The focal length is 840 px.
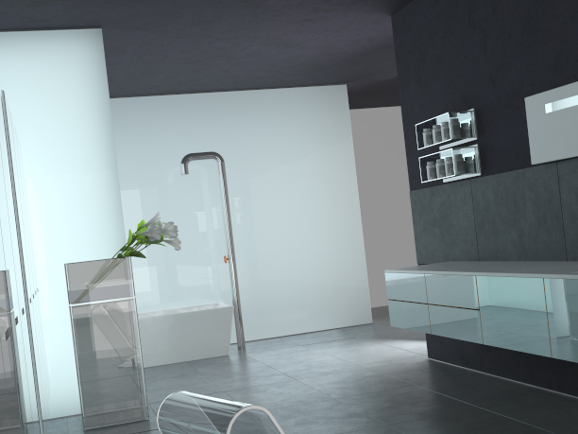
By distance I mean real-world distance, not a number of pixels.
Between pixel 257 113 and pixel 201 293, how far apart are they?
9.32 feet

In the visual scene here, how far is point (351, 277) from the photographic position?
13.0 metres

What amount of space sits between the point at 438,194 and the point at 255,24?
2651 millimetres

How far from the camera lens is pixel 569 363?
21.6 ft

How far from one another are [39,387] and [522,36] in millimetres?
4560

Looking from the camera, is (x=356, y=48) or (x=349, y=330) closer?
(x=356, y=48)

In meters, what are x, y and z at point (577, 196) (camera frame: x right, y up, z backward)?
(2.16, 0.15, -6.25)

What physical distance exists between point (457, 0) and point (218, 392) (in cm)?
449

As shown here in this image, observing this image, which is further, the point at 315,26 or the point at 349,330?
the point at 349,330

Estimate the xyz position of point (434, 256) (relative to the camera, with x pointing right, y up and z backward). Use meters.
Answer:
(1.53, -0.42, -8.73)

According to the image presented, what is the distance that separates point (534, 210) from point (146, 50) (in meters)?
4.92

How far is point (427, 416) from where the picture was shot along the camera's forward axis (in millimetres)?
6462

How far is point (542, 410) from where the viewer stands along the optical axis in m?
6.22

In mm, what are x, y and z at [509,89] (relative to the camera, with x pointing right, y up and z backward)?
(1859, 1072, -7068)

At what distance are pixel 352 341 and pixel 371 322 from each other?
188 centimetres

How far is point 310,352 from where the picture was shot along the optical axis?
10.7m

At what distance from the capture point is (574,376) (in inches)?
257

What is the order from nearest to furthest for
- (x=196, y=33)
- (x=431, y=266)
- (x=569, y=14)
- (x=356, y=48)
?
(x=569, y=14), (x=431, y=266), (x=196, y=33), (x=356, y=48)

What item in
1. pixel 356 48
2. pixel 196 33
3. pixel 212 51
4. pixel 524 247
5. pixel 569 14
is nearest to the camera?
pixel 569 14

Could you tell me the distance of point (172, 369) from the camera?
10583mm

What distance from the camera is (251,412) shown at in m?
3.44

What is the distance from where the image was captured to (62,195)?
8.24 m
